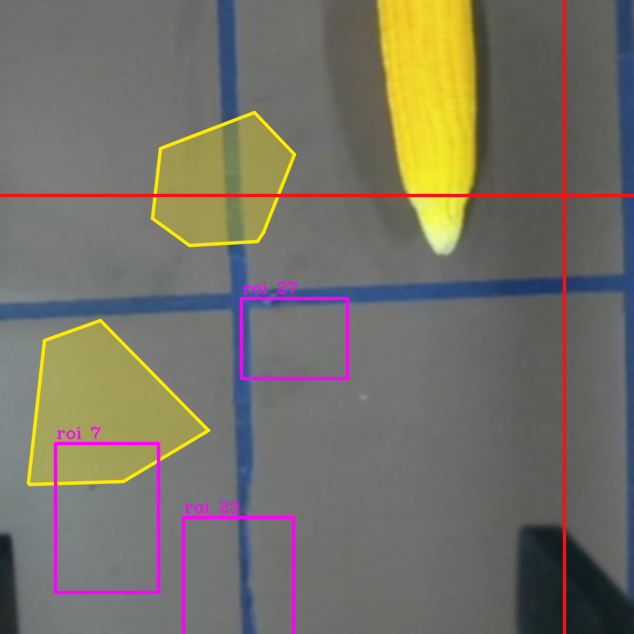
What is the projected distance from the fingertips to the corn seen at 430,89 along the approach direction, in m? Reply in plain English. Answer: The approach-axis offset between the TCP and the corn seen at 430,89 is 0.301 meters.
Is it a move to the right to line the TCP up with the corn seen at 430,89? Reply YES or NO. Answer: YES
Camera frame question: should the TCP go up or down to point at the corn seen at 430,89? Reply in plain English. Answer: As shown by the wrist cam, the gripper reaches the corn seen at 430,89 in aim by moving up.
